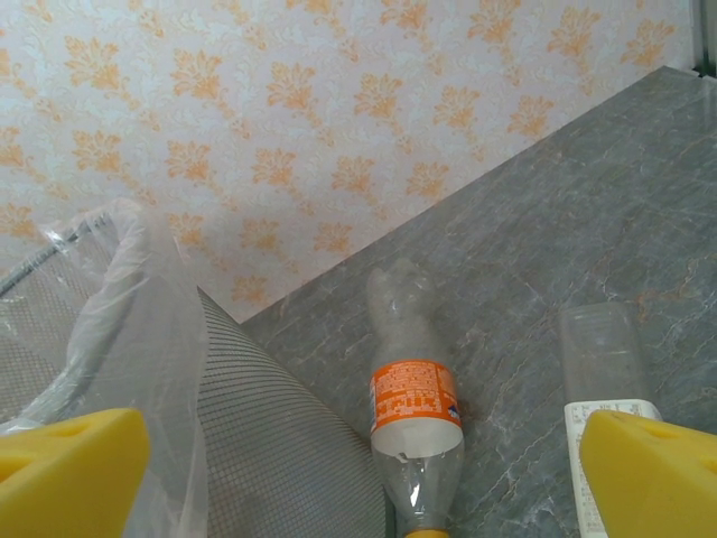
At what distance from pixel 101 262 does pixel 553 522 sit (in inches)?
13.83

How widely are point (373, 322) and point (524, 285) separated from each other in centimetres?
14.8

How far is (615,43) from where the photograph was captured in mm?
483

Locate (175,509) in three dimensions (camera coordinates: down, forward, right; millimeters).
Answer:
(94, 166, -72)

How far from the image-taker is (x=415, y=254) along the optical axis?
527mm

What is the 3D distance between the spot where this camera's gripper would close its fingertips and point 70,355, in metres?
0.121

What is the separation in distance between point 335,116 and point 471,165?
18.1 cm

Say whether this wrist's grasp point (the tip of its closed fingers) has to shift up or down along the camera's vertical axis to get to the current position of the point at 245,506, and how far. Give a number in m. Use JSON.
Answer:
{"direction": "down", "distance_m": 0.086}

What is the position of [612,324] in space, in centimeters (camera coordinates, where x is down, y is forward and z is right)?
(4.1, 30.1, 17.2)

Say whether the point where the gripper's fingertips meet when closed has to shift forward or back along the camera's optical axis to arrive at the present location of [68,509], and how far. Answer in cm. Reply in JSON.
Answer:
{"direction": "back", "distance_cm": 2.2}

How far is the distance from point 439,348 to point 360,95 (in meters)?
0.285

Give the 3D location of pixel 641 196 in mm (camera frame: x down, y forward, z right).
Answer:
(-64, 408, 261)

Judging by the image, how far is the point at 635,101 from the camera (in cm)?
49.2

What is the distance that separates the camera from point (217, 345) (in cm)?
23.8

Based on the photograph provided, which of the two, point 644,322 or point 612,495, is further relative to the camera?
point 644,322

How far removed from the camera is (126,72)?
1.410 feet

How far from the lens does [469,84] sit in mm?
488

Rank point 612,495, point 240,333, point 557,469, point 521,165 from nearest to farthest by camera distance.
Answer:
point 612,495 → point 240,333 → point 557,469 → point 521,165

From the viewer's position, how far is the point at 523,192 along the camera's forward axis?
0.496 m

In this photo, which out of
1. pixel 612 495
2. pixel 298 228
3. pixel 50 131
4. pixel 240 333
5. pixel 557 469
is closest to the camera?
pixel 612 495

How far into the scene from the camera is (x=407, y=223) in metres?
0.576

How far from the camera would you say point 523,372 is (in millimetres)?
361

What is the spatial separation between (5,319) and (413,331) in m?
0.312

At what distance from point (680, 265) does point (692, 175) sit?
10.4 cm

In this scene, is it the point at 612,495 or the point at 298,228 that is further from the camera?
the point at 298,228

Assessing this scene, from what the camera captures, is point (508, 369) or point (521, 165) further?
point (521, 165)

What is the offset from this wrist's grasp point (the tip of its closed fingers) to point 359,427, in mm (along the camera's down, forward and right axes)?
(118, 319, -4)
